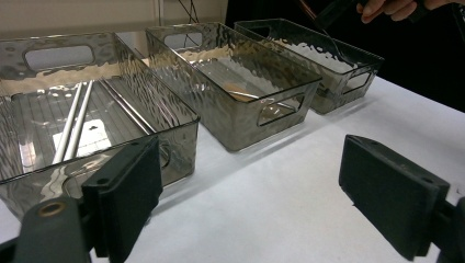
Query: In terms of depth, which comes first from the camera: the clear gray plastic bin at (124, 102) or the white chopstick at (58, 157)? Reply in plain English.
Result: Weighing the clear gray plastic bin at (124, 102) against the white chopstick at (58, 157) for camera distance, the nearer is the white chopstick.
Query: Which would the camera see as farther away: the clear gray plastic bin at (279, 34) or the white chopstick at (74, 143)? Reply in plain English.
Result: As for the clear gray plastic bin at (279, 34) and the white chopstick at (74, 143), the farther away is the clear gray plastic bin.
